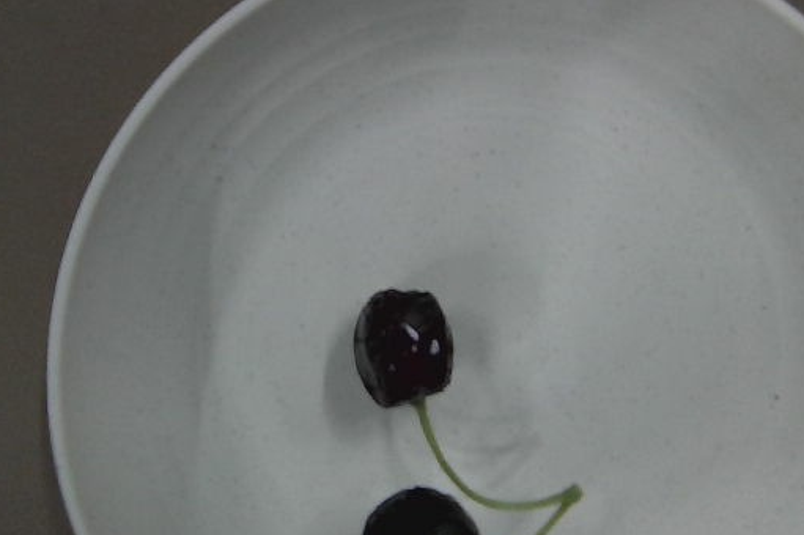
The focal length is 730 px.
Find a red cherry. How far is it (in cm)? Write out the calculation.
Pixel: (405, 346)
Edge pixels: (404, 291), (404, 403)
Size in pixels = 403 - 291 = 112 px
Real size: about 2.5 cm
Distance = focal length * real size / size in pixels = 730 * 2.5 / 112 = 16.3 cm
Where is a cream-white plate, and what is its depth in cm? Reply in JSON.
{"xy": [172, 136], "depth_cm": 15.9}
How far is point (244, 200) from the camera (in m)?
0.175
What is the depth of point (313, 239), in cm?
17.9
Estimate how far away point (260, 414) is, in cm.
18.1
